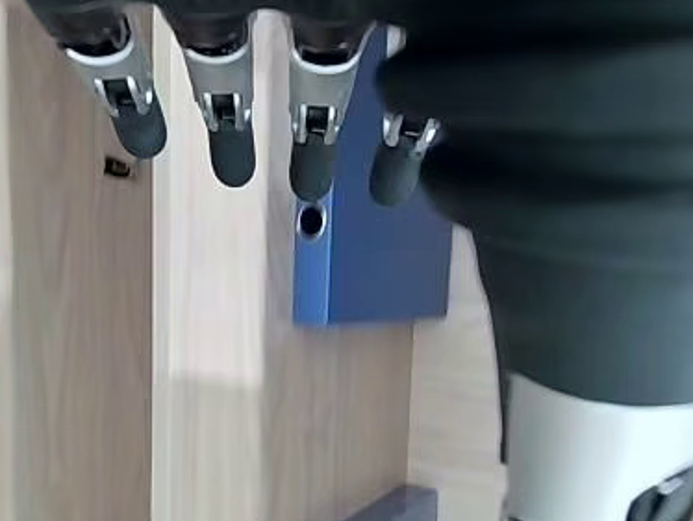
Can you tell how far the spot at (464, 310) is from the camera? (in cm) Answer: Around 60.8 centimetres.
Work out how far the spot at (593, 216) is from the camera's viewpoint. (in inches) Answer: Around 2.3 inches.
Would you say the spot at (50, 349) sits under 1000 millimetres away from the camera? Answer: Yes.
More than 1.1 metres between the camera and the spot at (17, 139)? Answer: No.
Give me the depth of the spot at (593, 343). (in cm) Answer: Around 6.4 centimetres.
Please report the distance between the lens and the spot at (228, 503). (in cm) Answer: Around 37.7 centimetres.
